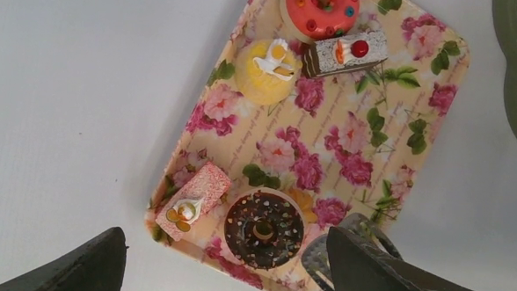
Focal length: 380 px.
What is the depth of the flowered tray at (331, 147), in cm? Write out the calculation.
Actual size ≈ 21.4 cm
Edges: (207, 82), (412, 181)
Size in pixels = √((412 − 207)² + (181 − 82)²) = 228 px
Distance from the camera = focal length × actual size ÷ size in pixels = 380 × 21.4 ÷ 228 = 35.7 cm
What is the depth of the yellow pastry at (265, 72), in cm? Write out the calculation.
Actual size ≈ 5.3 cm
Edges: (240, 91), (292, 53)
Size in pixels = √((292 − 240)² + (91 − 53)²) = 64 px
Distance from the camera = focal length × actual size ÷ size in pixels = 380 × 5.3 ÷ 64 = 31.5 cm
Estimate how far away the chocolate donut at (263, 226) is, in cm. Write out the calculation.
Actual size ≈ 6.4 cm
Edges: (226, 218), (301, 243)
Size in pixels = √((301 − 226)² + (243 − 218)²) = 79 px
Distance from the camera = focal length × actual size ÷ size in pixels = 380 × 6.4 ÷ 79 = 30.8 cm
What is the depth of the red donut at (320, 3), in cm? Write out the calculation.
Actual size ≈ 6.3 cm
Edges: (281, 10), (358, 10)
Size in pixels = 358 − 281 = 77 px
Distance from the camera = focal length × actual size ÷ size in pixels = 380 × 6.3 ÷ 77 = 31.1 cm
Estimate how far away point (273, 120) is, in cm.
33.9
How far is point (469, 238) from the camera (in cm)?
38.9
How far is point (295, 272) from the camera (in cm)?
35.4
